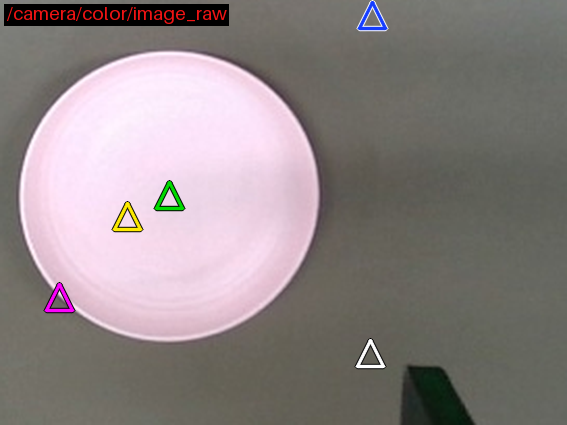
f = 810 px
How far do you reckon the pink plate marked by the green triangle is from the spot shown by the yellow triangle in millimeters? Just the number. 32
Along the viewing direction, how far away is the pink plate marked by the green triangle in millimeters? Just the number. 556
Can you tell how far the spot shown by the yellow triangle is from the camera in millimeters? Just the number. 556
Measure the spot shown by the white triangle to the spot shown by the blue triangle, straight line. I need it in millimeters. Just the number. 247
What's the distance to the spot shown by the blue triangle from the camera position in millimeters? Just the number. 546
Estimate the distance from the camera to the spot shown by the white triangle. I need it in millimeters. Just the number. 615
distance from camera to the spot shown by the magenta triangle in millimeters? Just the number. 570
